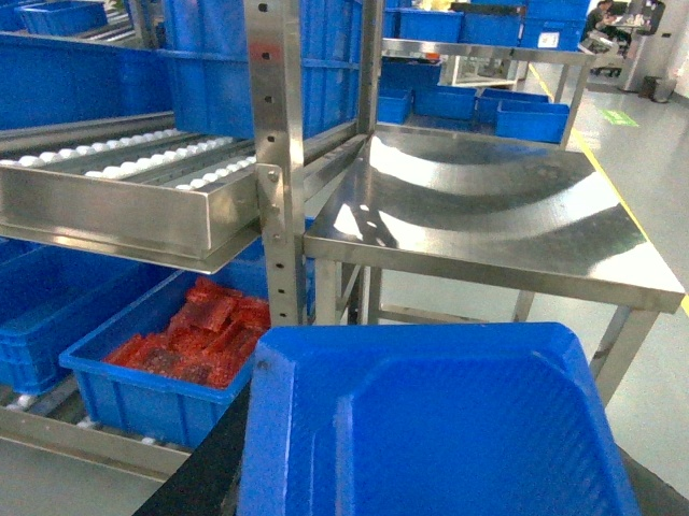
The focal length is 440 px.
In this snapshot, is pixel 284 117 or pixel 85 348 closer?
pixel 284 117

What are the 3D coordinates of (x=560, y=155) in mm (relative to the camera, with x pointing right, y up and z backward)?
(511, 285, -1082)

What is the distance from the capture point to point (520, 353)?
0.07m

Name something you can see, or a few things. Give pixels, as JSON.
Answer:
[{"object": "blue bin", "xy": [431, 430]}]

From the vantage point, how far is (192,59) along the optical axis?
0.90 meters

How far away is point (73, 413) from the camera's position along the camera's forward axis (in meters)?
0.87

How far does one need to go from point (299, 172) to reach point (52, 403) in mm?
732

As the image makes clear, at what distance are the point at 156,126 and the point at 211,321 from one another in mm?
492

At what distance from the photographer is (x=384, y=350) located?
0.07 m

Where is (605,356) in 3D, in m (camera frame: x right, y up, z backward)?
(0.393, -0.138, -0.681)

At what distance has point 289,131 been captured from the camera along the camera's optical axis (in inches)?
21.64

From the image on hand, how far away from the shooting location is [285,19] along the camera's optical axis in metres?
0.49

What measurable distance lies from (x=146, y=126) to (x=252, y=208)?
59.9 centimetres

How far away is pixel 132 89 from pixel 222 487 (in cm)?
118.4

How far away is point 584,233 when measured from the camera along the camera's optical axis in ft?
2.37

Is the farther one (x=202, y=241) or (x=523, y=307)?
(x=523, y=307)

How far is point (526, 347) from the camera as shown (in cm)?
7.1

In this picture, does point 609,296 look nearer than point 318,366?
No
